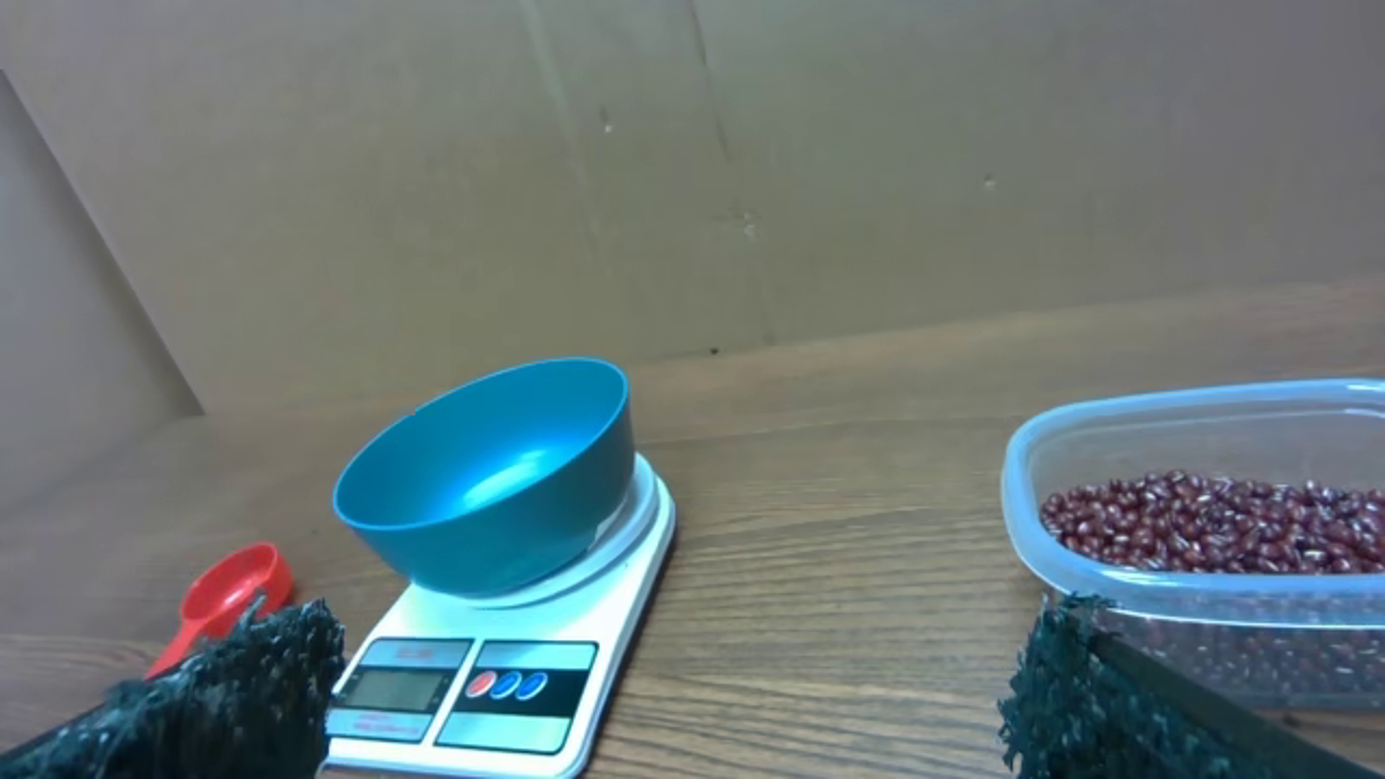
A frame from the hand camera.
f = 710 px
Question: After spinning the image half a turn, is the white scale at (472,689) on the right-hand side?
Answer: yes

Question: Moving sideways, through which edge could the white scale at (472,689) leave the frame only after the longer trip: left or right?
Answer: right

